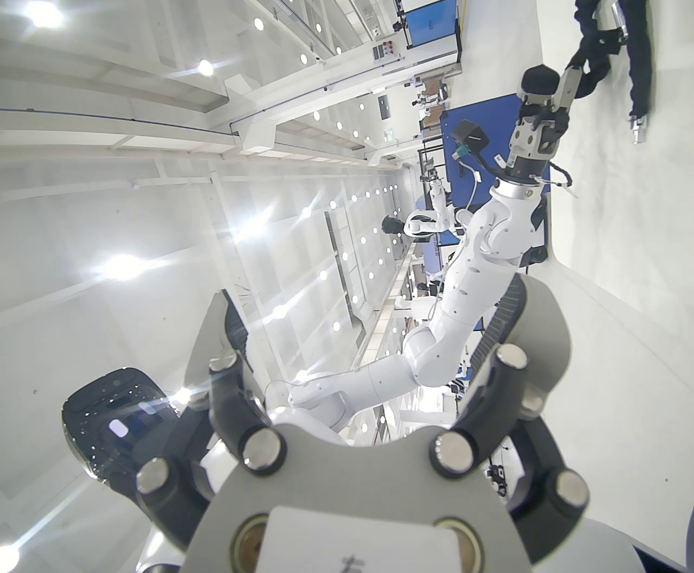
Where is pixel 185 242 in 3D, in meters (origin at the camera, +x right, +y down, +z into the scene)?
(-2.366, -0.447, 3.713)

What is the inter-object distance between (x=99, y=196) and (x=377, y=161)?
6944mm

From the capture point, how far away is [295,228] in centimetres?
573.5

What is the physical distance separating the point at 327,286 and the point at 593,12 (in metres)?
6.254

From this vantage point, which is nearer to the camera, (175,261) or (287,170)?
(175,261)

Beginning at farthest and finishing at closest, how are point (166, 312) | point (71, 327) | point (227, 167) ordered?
point (227, 167) → point (166, 312) → point (71, 327)

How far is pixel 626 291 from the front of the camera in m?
0.363

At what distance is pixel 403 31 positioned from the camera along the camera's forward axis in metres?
3.619

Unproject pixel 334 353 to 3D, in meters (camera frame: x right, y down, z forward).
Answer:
(-0.330, 1.975, 6.428)

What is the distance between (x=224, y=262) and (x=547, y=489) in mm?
4563

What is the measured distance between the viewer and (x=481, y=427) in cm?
7.1

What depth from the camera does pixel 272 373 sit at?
454.6 cm

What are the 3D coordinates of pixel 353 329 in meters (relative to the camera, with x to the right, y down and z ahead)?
(0.140, 1.537, 7.155)

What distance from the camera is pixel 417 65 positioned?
373.8 centimetres

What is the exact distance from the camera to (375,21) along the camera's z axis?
655.7 cm

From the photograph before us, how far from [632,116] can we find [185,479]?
0.551 metres

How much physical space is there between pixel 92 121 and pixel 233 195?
6.850ft

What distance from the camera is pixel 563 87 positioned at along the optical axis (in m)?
0.334

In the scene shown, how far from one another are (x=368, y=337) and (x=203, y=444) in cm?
743.4

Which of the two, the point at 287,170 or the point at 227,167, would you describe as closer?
the point at 227,167

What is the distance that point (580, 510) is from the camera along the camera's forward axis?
0.061m

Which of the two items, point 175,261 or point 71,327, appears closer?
point 71,327

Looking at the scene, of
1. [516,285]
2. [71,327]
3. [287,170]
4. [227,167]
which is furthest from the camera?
[287,170]
